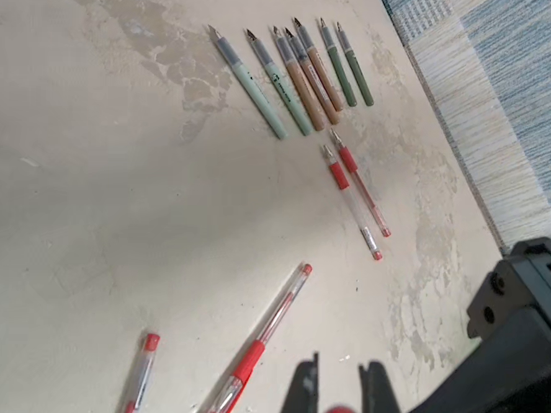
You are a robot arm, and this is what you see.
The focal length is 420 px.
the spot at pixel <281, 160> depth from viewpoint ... 41.9 cm
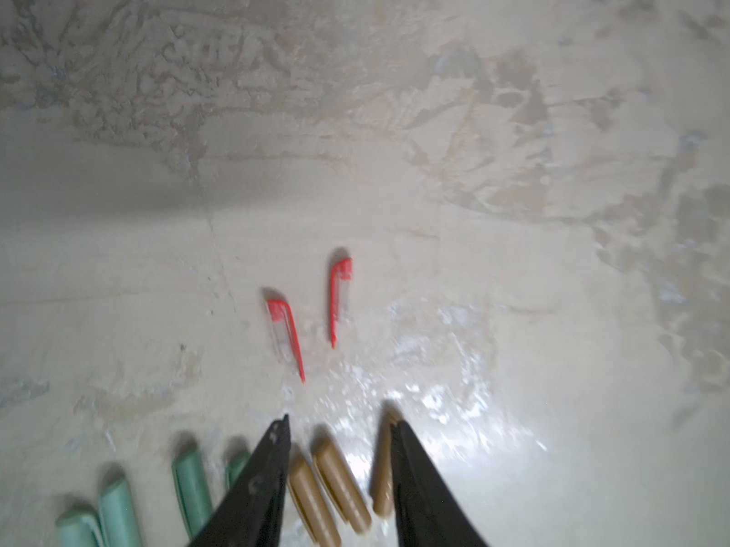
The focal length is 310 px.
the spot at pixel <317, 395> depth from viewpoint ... 19.2 cm
